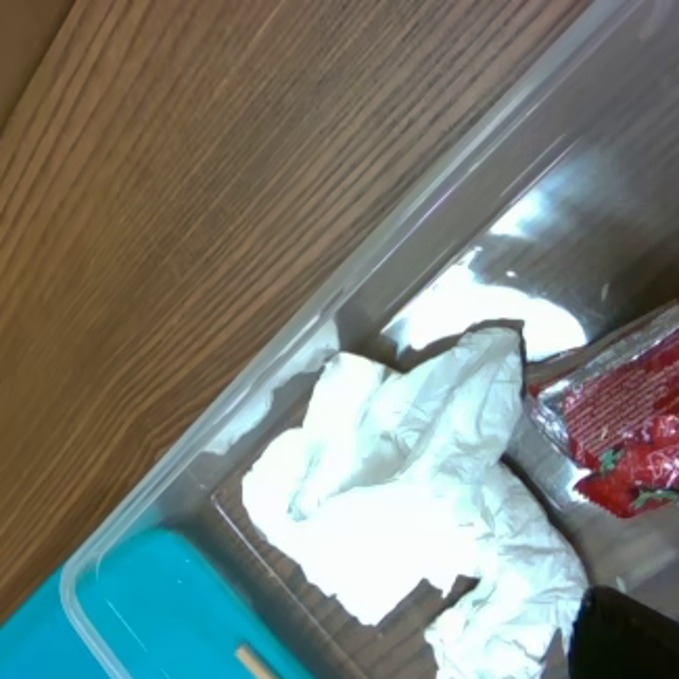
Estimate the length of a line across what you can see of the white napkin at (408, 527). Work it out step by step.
Actual size: about 10.4 cm
Edges: (294, 559), (530, 494)
Size in pixels = sqrt((530 - 294)^2 + (559 - 494)^2) = 245 px
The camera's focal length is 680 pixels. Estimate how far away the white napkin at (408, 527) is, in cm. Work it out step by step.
Depth = focal length * actual size / size in pixels = 680 * 10.4 / 245 = 28.9 cm
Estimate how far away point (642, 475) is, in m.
0.227
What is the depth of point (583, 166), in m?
0.235
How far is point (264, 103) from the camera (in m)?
0.280
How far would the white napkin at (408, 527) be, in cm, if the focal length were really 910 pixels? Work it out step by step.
Depth = focal length * actual size / size in pixels = 910 * 10.4 / 245 = 38.6 cm
